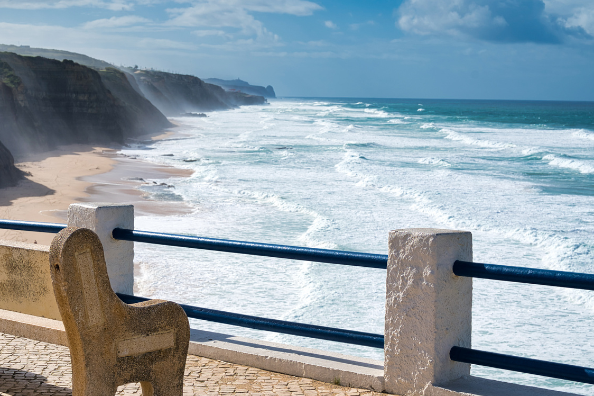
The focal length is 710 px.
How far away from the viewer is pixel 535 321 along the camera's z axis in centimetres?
1083

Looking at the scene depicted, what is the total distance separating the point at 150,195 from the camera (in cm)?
2429

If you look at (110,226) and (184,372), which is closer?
(184,372)

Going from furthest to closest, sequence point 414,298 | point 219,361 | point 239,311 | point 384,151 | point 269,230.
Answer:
point 384,151 → point 269,230 → point 239,311 → point 219,361 → point 414,298

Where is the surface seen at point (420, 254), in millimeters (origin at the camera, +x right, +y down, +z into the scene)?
(666, 303, 3905)

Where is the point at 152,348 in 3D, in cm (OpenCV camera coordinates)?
(-74, 76, 358)

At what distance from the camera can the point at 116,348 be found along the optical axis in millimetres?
3434

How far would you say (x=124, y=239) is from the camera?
4.88 m

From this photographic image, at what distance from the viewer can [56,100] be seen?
49237mm

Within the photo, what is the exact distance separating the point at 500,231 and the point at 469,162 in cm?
1918

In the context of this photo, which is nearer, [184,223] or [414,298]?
[414,298]

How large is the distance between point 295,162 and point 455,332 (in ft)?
101

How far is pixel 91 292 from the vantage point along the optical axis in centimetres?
326

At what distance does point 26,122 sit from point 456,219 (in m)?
30.8

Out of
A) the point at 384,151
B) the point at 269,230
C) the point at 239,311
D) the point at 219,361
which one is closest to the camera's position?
the point at 219,361

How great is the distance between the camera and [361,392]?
4.24 meters

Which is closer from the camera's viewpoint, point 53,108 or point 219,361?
point 219,361

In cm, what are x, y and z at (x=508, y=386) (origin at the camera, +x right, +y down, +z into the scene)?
(120, 107, 419)

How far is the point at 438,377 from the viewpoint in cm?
406

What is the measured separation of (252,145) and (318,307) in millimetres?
35917

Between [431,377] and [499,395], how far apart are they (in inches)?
14.5

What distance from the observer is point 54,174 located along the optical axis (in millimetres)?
31152

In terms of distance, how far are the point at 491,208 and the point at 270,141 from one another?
30.5 m
